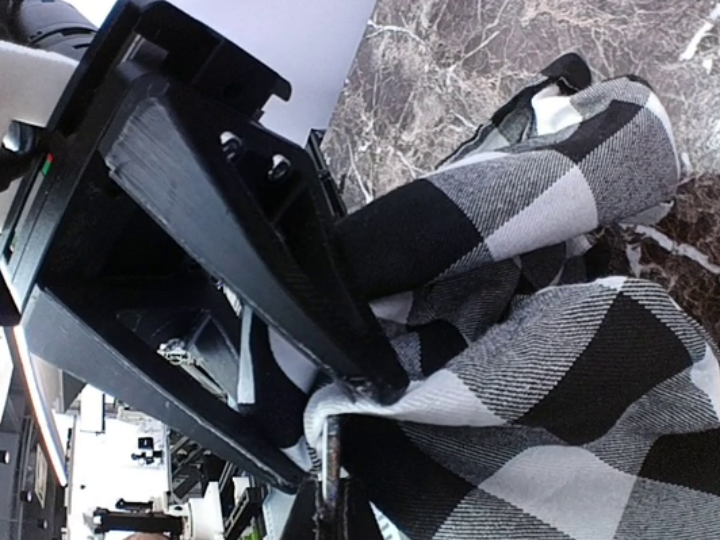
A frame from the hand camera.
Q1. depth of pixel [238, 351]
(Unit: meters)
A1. roughly 0.123 meters

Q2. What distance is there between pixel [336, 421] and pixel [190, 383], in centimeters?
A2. roughly 3.5 centimeters

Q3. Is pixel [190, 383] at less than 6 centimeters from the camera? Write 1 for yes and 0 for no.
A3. 0

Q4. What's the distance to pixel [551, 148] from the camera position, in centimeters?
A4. roughly 11.9 centimeters

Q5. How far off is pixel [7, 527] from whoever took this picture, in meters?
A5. roughly 2.937 meters

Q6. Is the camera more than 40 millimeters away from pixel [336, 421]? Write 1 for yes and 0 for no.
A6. 1

